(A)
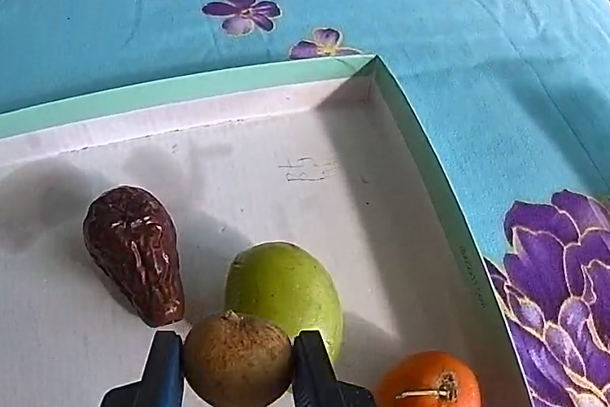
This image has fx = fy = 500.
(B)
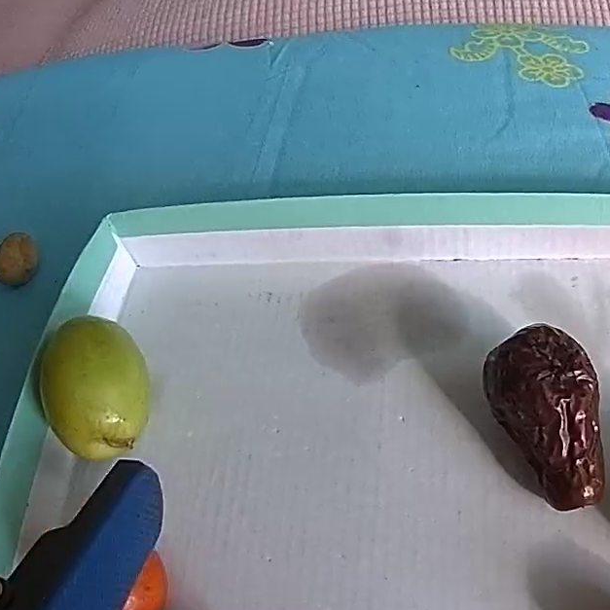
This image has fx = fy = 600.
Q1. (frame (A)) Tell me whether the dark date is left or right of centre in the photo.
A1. left

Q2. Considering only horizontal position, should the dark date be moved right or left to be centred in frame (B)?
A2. left

